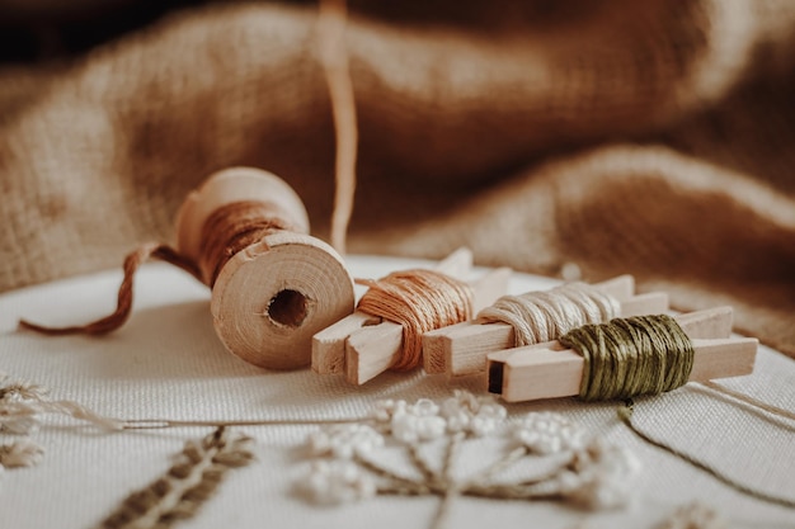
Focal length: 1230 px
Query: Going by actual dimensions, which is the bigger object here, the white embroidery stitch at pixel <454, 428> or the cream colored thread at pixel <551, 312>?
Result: the white embroidery stitch
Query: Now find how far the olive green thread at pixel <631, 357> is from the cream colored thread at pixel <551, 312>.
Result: 21 millimeters
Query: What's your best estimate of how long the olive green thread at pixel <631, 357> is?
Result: 27 millimeters
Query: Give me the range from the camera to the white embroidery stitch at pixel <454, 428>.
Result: 245 millimeters
